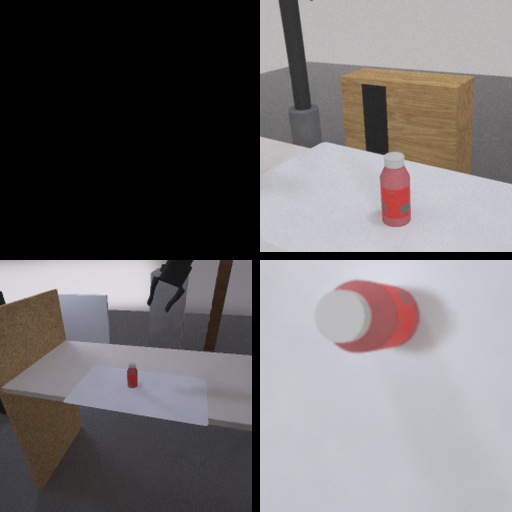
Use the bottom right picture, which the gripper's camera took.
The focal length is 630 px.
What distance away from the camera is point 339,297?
351 mm

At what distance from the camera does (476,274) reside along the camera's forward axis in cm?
43.7

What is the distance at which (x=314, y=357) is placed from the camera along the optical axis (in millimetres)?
475

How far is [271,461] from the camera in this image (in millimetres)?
493

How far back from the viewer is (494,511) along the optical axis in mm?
451

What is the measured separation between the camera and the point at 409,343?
0.454 meters

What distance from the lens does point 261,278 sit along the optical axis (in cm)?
48.0
